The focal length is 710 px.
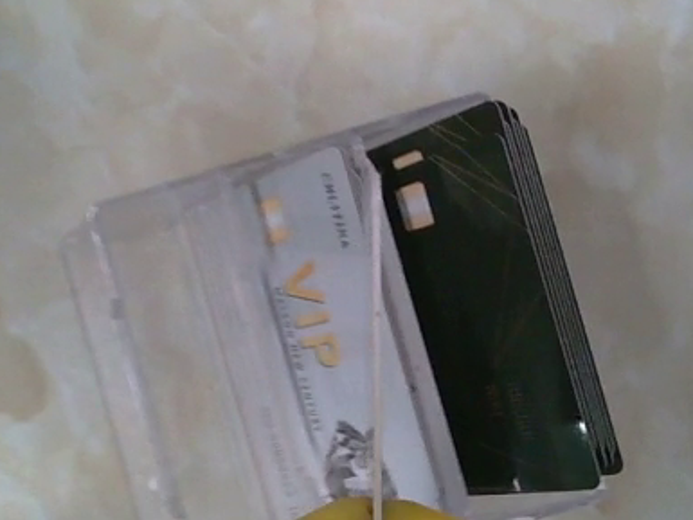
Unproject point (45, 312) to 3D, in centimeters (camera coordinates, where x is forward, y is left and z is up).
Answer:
(21.3, 8.9, -1.6)

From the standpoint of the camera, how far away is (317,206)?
0.563 feet

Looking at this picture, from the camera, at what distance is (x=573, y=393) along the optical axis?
15.9 centimetres

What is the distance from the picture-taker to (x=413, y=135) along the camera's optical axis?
0.174 m

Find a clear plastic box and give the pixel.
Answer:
(162,346)

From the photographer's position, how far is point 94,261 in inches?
8.48

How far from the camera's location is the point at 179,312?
0.217 m

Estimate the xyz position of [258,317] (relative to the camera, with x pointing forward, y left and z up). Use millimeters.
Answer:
(189, 23, -15)

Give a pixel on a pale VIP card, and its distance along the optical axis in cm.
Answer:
[317, 346], 17.9 cm

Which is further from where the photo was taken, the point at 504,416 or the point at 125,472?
the point at 125,472

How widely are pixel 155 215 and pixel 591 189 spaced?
0.144 m

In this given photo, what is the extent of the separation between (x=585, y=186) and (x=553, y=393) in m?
0.101

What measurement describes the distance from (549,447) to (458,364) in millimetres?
29

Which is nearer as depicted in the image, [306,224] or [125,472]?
[306,224]

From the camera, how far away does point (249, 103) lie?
22.6 centimetres

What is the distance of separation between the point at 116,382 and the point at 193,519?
4.7cm

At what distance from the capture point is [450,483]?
0.165 m

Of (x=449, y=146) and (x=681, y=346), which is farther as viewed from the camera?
(x=681, y=346)

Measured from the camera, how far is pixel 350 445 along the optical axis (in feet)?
0.586
